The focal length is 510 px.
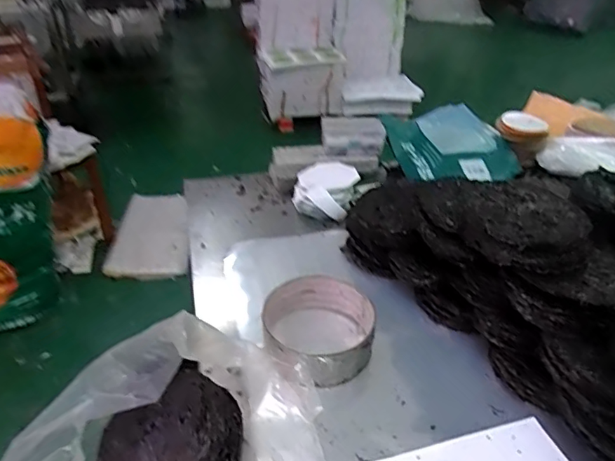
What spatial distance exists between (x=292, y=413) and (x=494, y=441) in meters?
0.316

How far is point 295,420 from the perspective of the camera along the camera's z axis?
782 mm

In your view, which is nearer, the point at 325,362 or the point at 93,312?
the point at 325,362

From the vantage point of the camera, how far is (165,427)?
29.55 inches

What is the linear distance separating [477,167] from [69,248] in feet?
5.429

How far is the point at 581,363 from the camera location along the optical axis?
73.6 cm

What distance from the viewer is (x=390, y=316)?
1040 millimetres

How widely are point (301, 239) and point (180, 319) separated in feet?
1.489

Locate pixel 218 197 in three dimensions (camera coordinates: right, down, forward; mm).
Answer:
(-241, -88, 1385)

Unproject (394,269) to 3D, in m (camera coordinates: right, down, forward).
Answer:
(0.182, 0.081, 1.072)

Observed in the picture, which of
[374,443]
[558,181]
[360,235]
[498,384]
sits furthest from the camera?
[558,181]

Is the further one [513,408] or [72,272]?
[72,272]

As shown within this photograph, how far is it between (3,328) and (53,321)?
15.5cm

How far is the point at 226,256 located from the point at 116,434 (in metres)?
0.488

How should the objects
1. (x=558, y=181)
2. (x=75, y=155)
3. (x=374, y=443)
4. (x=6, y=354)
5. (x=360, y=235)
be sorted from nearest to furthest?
(x=374, y=443), (x=360, y=235), (x=558, y=181), (x=6, y=354), (x=75, y=155)

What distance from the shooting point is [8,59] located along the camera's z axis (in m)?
2.101

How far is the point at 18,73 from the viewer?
226.1cm

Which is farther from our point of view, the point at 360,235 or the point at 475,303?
the point at 360,235

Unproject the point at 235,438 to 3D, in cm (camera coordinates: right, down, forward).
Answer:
(-10.6, 30.8, 75.5)

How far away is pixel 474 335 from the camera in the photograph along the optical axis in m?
0.981

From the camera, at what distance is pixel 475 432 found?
31.84 inches

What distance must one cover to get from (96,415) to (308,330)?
40.6cm

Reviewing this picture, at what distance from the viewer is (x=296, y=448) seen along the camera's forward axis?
2.510 ft
